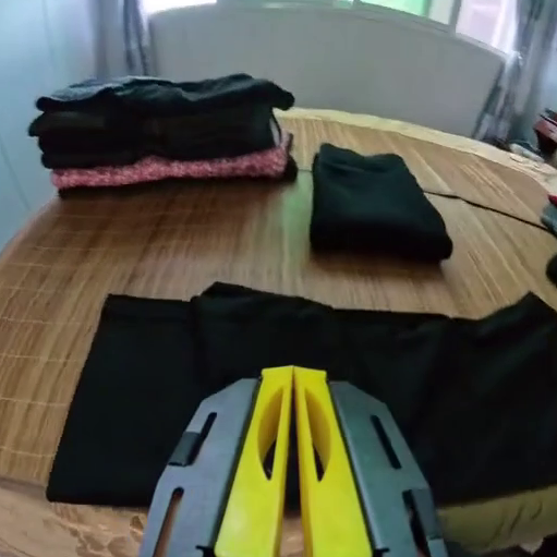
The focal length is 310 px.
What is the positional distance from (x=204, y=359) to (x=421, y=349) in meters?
0.287

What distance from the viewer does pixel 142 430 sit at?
11.27 inches

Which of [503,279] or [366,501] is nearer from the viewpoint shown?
[366,501]

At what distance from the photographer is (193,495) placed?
0.198 feet

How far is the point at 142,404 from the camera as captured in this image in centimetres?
30.9

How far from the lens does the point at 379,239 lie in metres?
0.548

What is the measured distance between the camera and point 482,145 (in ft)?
5.229

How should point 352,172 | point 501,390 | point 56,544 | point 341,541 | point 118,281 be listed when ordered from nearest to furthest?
point 341,541, point 56,544, point 501,390, point 118,281, point 352,172

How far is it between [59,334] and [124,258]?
0.608 ft

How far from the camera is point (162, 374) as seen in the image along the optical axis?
0.339 meters

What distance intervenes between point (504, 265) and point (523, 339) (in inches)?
10.89

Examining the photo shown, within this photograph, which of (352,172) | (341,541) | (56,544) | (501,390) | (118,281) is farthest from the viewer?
(352,172)

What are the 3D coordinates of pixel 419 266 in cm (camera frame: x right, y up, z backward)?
(26.4, 3.4, -55.8)

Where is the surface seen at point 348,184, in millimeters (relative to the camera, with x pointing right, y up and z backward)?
(142, 202, -645)

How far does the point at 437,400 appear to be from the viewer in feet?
1.064

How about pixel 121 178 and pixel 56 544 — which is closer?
pixel 56 544

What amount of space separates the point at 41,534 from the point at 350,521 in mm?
427

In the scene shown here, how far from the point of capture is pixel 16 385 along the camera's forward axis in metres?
0.325

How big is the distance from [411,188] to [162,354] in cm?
60.4

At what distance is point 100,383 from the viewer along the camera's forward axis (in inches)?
13.04

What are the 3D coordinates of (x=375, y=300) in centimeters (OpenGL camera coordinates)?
(15.3, -3.0, -47.7)

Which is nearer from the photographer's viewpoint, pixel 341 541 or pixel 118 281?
pixel 341 541

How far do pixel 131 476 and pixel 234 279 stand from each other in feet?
1.058
